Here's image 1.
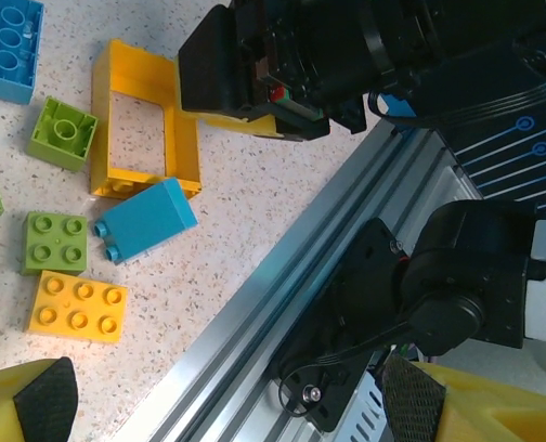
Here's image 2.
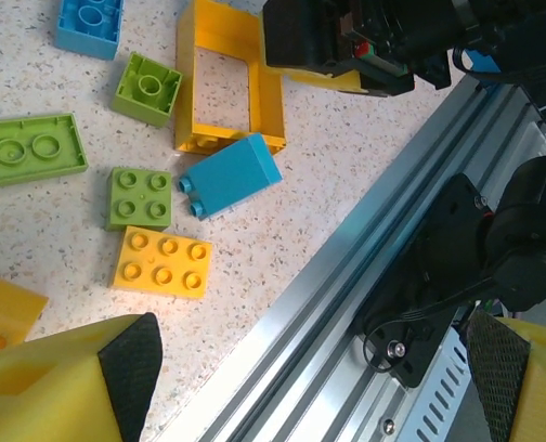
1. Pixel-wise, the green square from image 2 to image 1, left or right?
Left
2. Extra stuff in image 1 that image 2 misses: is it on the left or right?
Right
